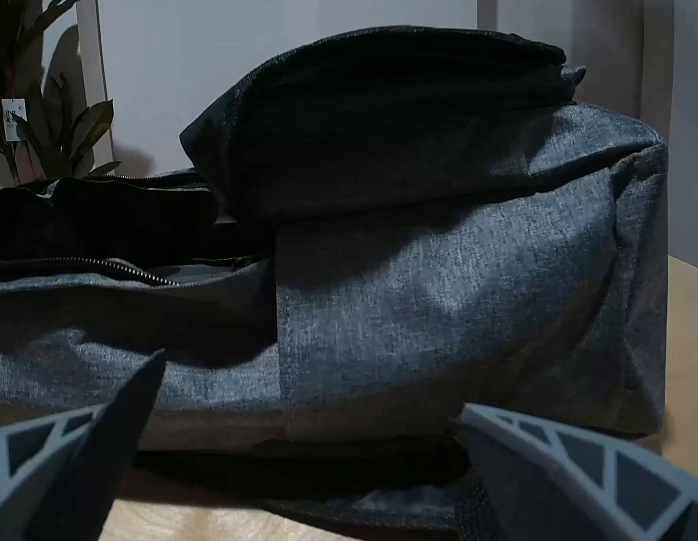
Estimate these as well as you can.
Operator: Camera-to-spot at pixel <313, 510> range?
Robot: 0.191m.
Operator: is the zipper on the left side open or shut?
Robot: the zipper is open.
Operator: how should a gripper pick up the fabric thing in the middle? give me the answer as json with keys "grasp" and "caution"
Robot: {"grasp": "pinch a thick fold of the fabric and lift slowly", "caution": "it's soft and may sag or shift, so avoid snagging the zipper"}
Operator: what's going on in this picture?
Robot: a grey fabric bag with a dark flap is lying on a light wooden surface between two gripper fingers, with some plant leaves in the background on the left.
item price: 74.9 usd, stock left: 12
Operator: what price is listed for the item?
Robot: the listed price is 74.9 usd.
